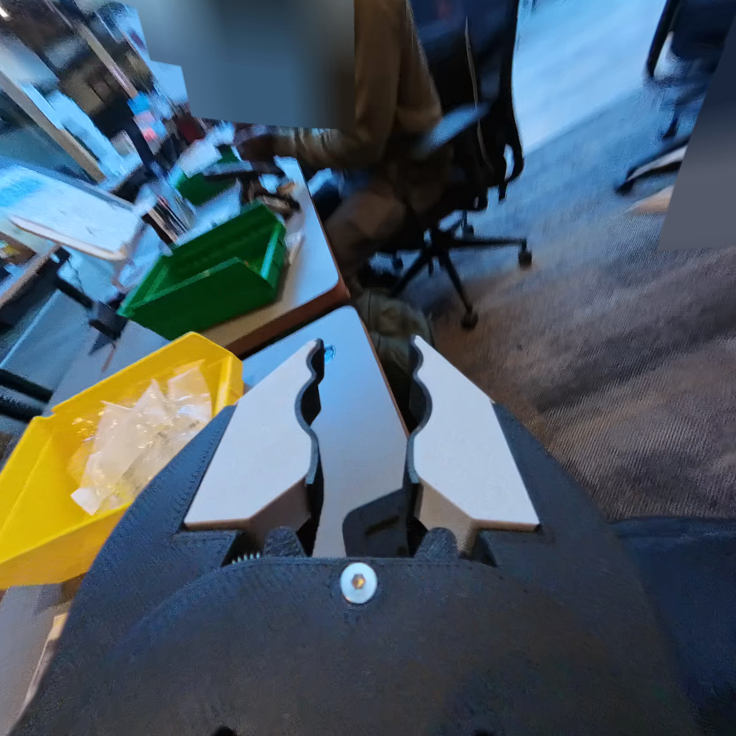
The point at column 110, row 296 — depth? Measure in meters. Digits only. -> 0.922
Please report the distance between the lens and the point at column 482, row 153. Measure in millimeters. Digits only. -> 968
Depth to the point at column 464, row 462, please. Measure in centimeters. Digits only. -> 7.5
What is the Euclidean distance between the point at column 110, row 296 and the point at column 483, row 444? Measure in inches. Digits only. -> 46.6
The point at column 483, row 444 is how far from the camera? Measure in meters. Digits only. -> 0.080
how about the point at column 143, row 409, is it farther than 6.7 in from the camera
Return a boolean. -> True
